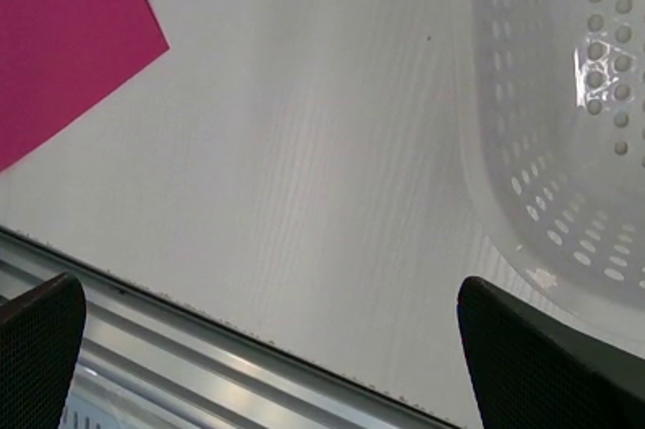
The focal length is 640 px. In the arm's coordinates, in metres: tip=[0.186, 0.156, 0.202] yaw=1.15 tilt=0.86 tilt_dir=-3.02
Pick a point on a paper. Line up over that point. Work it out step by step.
Paper: at (33, 54)
Where the gripper would land: (470, 190)
Offset right in the picture ≈ -0.302 m
Offset up in the picture ≈ 0.072 m
Picture right, in the arm's axes = (cos(yaw), sin(yaw)) = (cos(1.15), sin(1.15)) = (0.408, 0.913)
Picture up, in the arm's axes = (-sin(yaw), cos(yaw)) = (-0.913, 0.408)
Move = offset right · picture right + offset up · picture up = -0.302 · (0.408, 0.913) + 0.072 · (-0.913, 0.408) = (-0.189, -0.246) m
New position = tip + move = (0.186, 0.156) + (-0.189, -0.246) = (-0.003, -0.090) m
Length of the move = √((-0.189)² + (-0.246)²) = 0.310 m
Lined up already (within 0.02 m)? 0.310 ≥ 0.02, so no
